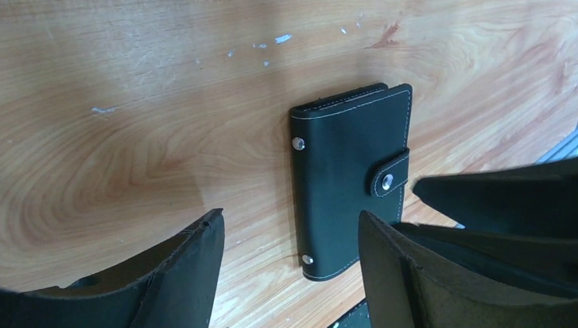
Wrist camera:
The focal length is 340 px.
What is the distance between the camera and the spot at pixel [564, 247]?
114 mm.
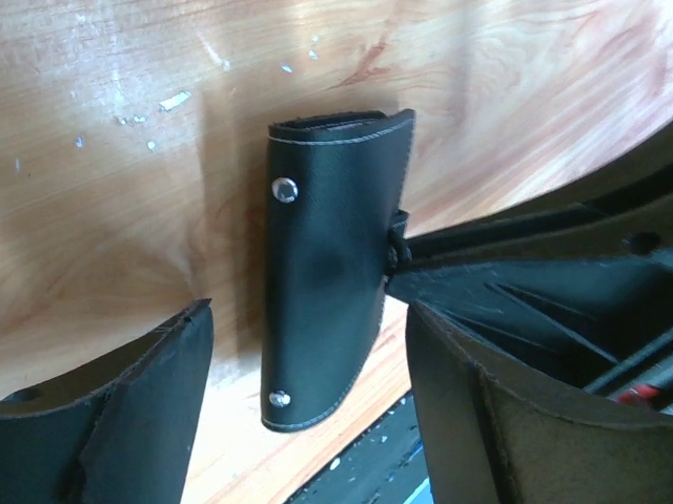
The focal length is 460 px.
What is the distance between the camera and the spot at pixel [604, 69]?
310 mm.
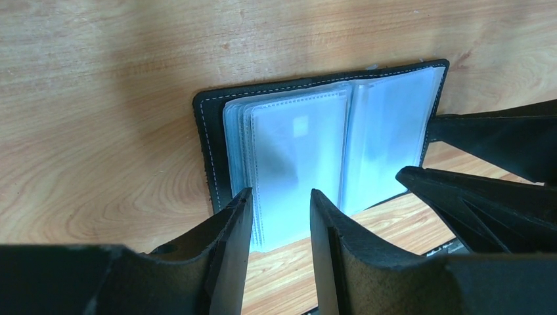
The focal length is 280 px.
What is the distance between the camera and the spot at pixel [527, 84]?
234 mm.
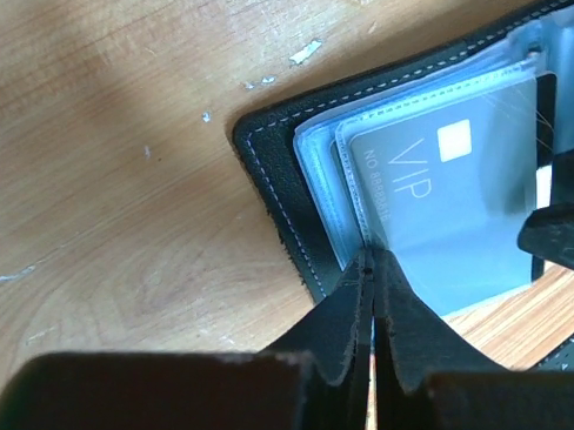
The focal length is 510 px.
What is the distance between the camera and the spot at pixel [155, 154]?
116 mm.
